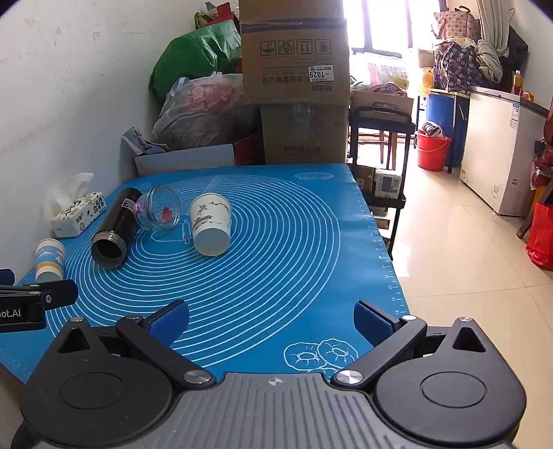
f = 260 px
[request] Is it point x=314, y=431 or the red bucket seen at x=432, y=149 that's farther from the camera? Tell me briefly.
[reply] the red bucket seen at x=432, y=149
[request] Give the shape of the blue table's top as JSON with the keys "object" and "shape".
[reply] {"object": "blue table top", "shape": "rectangular"}
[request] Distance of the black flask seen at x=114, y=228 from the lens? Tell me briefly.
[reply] 13.4 inches or so.
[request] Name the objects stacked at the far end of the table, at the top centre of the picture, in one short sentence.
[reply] They are brown cardboard boxes.
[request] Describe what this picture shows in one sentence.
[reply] A black two-fingered gripper reaches over a blue table with curved white lines, where a few bottle-like containers and a clear jar stand on the left, with cardboard boxes, bags and a tiled floor beyond.
